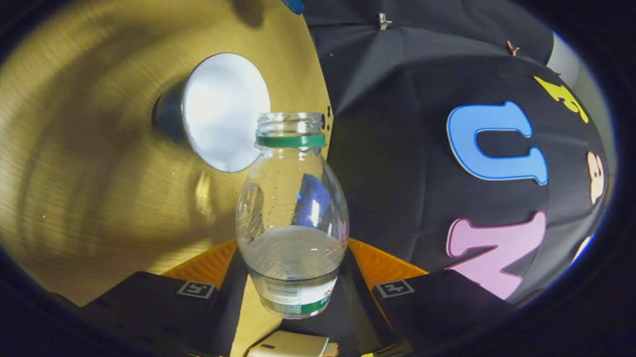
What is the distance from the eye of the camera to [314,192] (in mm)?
100

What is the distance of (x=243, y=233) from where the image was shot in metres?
0.103

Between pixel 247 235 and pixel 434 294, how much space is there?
9.2 centimetres

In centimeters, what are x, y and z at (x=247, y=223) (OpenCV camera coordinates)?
(-3.4, 2.5, 10.1)

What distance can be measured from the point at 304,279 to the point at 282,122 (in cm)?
8.8

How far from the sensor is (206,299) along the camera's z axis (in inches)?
2.47

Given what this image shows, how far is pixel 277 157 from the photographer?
97mm

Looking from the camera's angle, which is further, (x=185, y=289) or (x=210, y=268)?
(x=210, y=268)

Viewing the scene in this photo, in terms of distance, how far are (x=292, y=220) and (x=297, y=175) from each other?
0.023 metres

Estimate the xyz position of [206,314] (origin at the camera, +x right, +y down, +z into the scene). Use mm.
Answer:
(-36, 53, 54)

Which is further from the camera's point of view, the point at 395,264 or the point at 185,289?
the point at 395,264

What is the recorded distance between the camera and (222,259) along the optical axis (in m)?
0.104

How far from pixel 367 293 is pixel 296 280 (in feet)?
0.125

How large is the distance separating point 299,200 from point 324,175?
19 mm

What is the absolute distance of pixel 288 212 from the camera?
97 millimetres

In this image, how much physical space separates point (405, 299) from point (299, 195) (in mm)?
68

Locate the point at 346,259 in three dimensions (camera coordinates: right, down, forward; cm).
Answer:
(1.7, 5.2, 11.7)

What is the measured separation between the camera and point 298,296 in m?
0.107

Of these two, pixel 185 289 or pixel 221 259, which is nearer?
pixel 185 289

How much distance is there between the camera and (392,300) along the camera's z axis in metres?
0.069

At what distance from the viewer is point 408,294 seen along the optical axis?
71mm
